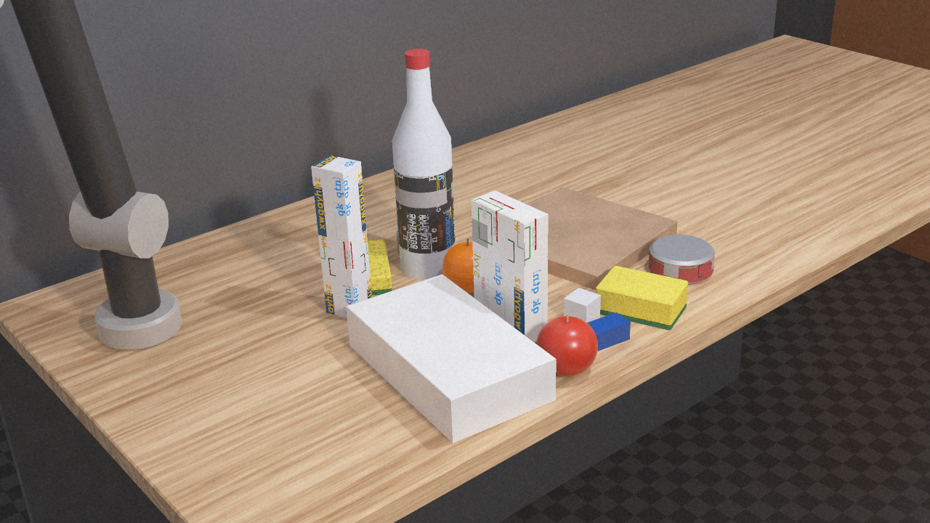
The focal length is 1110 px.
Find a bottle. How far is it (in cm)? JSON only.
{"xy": [423, 176], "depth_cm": 141.1}
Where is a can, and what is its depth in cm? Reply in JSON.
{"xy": [682, 258], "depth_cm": 144.0}
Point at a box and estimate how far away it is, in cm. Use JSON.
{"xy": [596, 235], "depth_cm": 153.3}
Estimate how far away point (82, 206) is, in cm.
129.3
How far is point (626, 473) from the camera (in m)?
2.540
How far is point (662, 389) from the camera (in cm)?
264.4
